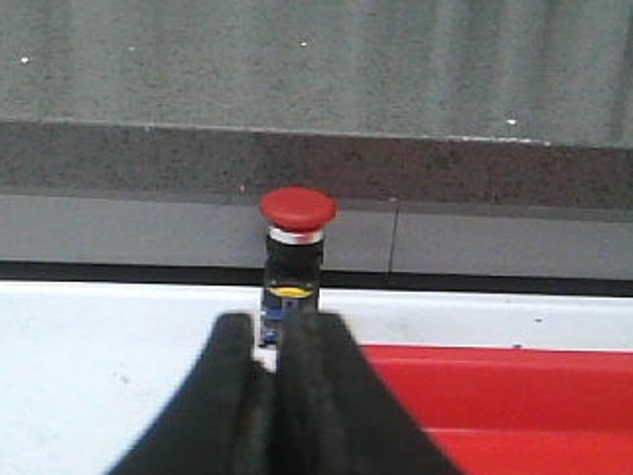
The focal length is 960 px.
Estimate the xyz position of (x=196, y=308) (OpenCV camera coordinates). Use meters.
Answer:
(-0.066, 0.039, 0.531)

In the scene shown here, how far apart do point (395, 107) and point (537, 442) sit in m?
0.22

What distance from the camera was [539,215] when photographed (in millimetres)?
557

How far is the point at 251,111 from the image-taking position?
0.54 meters

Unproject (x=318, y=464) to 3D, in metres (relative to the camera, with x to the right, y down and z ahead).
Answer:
(0.000, 0.020, 0.088)

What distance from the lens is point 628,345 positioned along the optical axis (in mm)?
532

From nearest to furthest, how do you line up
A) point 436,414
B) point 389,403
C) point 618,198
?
point 389,403
point 436,414
point 618,198

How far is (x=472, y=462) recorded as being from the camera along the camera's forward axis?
423mm

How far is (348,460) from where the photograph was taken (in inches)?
3.33

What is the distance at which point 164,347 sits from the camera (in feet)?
1.61

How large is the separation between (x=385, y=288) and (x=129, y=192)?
16.0 centimetres

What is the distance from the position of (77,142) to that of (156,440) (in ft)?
1.44

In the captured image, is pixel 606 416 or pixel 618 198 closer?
pixel 606 416

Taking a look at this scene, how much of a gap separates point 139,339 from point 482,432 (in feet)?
0.58

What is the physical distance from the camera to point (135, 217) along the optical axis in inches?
21.19

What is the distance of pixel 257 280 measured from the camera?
0.57m

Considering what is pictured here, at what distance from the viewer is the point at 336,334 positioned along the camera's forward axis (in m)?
0.11

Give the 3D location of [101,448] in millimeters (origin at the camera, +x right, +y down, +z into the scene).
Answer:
(-92, 89, 418)

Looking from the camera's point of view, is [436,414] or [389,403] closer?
[389,403]

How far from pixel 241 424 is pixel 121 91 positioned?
1.581 feet

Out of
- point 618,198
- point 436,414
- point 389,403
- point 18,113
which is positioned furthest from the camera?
point 618,198

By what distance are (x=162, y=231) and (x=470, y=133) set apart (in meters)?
0.18

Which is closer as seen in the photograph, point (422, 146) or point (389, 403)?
point (389, 403)
